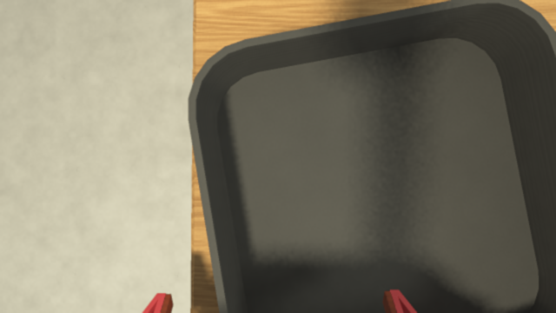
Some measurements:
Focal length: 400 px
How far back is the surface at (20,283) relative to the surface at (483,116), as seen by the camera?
The surface at (20,283) sits deeper in the scene than the surface at (483,116), by 87.4 centimetres.
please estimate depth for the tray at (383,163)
In this image, the depth of the tray at (383,163) is roughly 17.0 centimetres.
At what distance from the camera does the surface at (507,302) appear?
The scene depth at the surface at (507,302) is 16.5 centimetres.
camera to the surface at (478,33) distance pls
The distance between the camera and the surface at (478,33) comes out to 15.9 centimetres.
